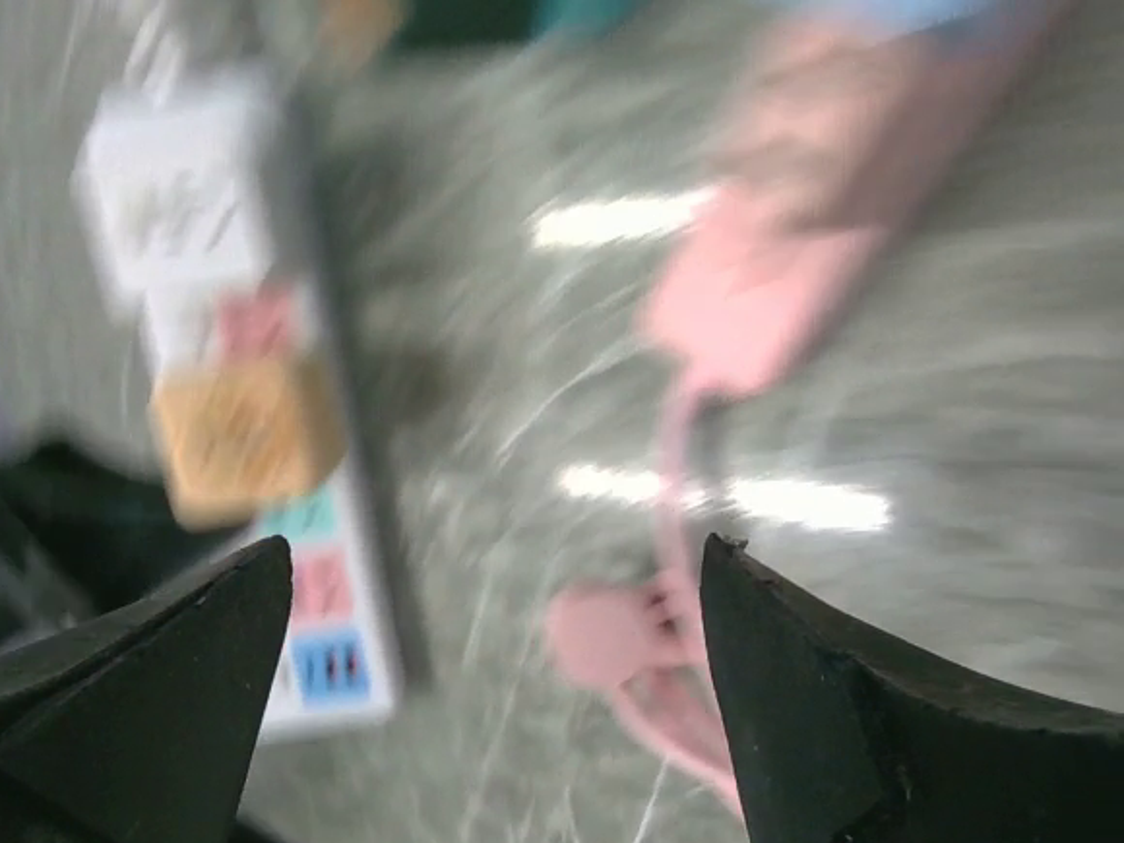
Q1. In this image, is the tan cube located at (243,437) narrower than 5 inches? Reply YES or NO.
A1. YES.

Q2. I need to know which is nearer the camera, the tan cube located at (243,437) or the strip located at (326,621).
A2. The tan cube.

Q3. How far does the white cube located at (175,194) lie from the point of view of this shot?
A3. Approximately 10.6 inches.

Q4. dist the white cube located at (175,194) to the tan cube located at (243,437)?
A4. Approximately 3.5 inches.

